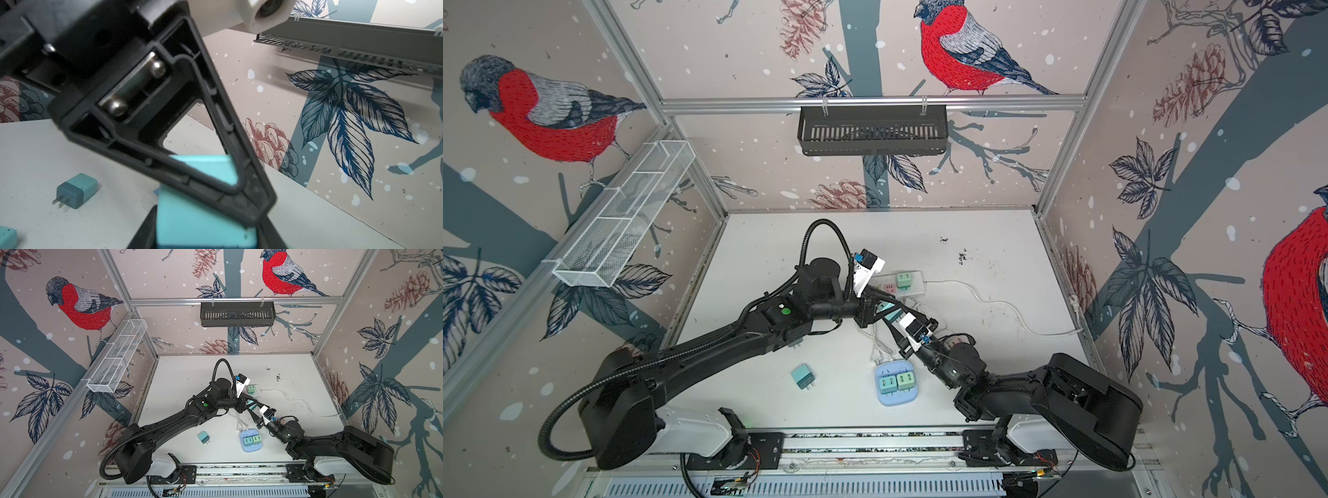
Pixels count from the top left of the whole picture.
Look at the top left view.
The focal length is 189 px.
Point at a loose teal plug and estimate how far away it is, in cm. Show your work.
Position in the image: (76, 190)
Edges: (65, 181), (84, 203)
Size in the image = √((84 - 65)² + (203 - 181)²) = 29 px
Actual size ≈ 4.6 cm
Depth = focal length × actual size / size in the image = 189 × 4.6 / 29 = 30.0 cm
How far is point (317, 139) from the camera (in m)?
0.559
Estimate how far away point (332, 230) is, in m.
0.406
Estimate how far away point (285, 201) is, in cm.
45.9
